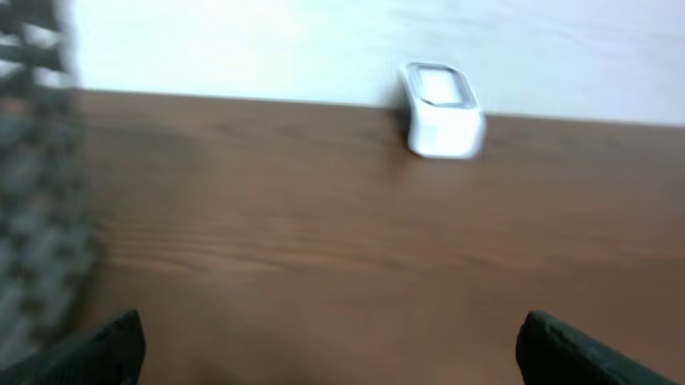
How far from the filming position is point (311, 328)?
0.285 meters

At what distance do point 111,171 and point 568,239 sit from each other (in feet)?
1.591

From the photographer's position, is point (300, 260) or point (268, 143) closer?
point (300, 260)

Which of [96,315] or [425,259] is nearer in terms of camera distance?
[96,315]

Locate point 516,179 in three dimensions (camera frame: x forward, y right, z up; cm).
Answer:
(50.8, 22.1, 1.6)

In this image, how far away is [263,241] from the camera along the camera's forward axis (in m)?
0.350

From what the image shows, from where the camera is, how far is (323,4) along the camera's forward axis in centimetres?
54.2

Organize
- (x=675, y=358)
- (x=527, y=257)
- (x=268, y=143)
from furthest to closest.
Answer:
(x=268, y=143), (x=527, y=257), (x=675, y=358)

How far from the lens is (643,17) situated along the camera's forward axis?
62.9 cm

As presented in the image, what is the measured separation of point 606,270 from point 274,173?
0.352m

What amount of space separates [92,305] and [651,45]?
852mm

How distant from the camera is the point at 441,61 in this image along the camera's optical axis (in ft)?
2.024

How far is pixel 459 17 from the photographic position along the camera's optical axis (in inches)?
22.93

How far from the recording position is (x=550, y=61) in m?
0.646

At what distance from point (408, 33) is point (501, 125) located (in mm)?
215

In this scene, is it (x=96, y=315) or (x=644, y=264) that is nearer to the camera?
(x=96, y=315)

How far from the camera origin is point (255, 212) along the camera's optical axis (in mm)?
381

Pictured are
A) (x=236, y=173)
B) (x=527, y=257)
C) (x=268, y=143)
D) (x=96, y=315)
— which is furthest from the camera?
(x=268, y=143)

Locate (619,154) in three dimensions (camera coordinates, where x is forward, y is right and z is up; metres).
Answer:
(0.625, 0.432, 0.060)

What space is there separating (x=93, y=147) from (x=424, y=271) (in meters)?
0.381

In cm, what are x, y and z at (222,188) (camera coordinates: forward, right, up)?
(40.3, -12.5, 0.4)

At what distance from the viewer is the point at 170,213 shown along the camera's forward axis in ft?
1.182

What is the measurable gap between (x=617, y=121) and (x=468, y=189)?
1.525ft
